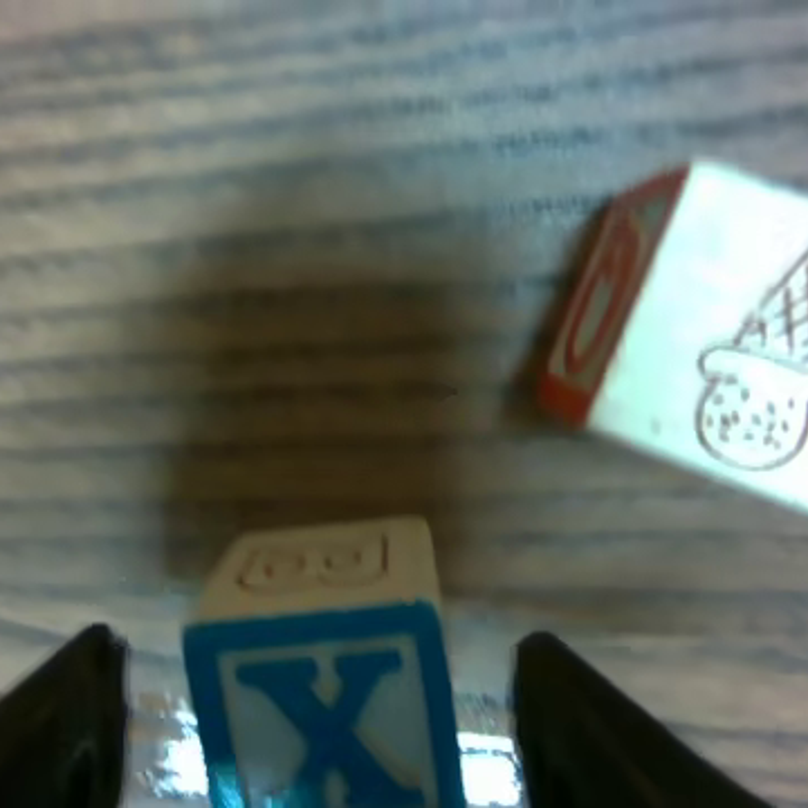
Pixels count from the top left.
how far is the red-faced cube near [764, 306] off the gripper centerline, left or right (cm)? Format: JSON Use signs: + is left. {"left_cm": -4.3}
Up or down from the gripper's aim in the wrist cam: how far to the red-faced cube near [764, 306] (cm)? Format: JSON Use signs: + is down. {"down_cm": -5.0}
